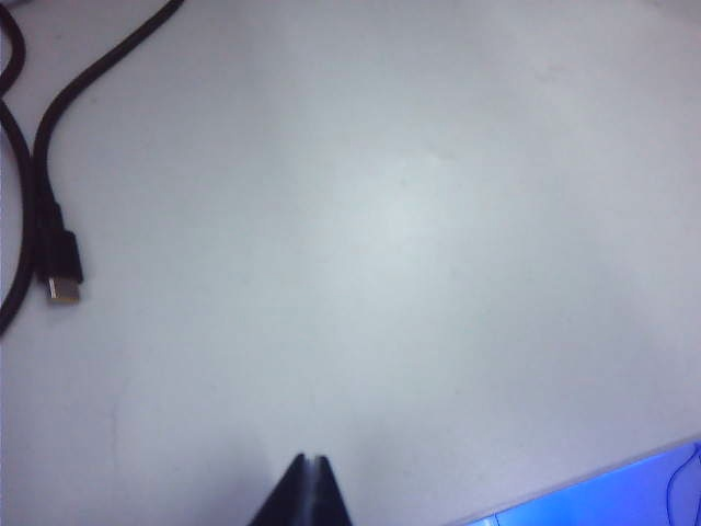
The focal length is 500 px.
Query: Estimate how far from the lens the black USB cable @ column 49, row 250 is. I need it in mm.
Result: 146 millimetres
